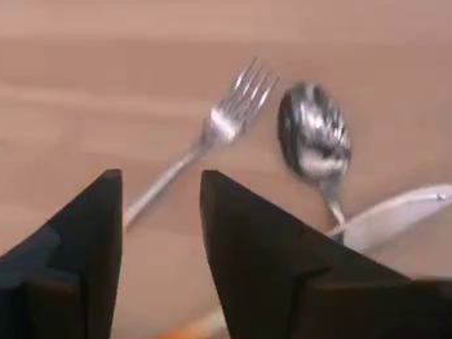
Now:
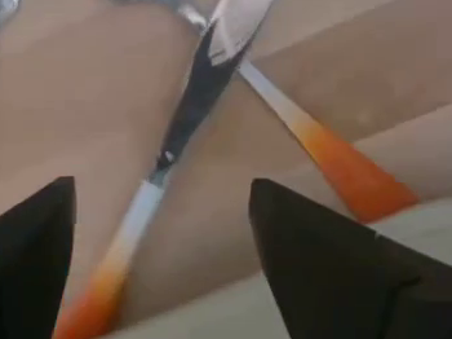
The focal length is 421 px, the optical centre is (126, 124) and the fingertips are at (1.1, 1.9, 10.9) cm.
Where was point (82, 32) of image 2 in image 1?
[261, 180]
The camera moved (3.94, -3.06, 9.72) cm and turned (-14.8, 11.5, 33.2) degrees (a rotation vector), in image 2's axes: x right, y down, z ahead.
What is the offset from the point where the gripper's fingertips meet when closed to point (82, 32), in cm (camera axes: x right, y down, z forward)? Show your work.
Match in image 1: (261, 180)
Lens distortion: small
Without the rotation = (261, 180) rotated by (14.8, -11.5, -33.2) degrees = (156, 18)
Shift in x = 156 - 82 = 74 px
Pixels from centre = 156 - 126 = 30 px
Depth = (focal length · move right - pixels from centre · move ahead) / shift = (421 · 3.94 - 30 · 9.72) / 74 = (1658.74 - 291.6) / 74 = 1367.14 / 74 = 18.5 cm
Right of the camera = (x - centre x) · depth / focal length = (82 - 126) · 18.5 / 421 = -1.9 cm
Down from the camera = (y - centre y) · depth / focal length = (32 - 124) · 18.5 / 421 = -4.0 cm
Offset = (right, down, depth) - fingertips = (-1.9, -4.0, 18.5) - (1.1, 1.9, 10.9) = (-3.0, -5.9, 7.6) cm
Would the fingertips close on that exact spot? no
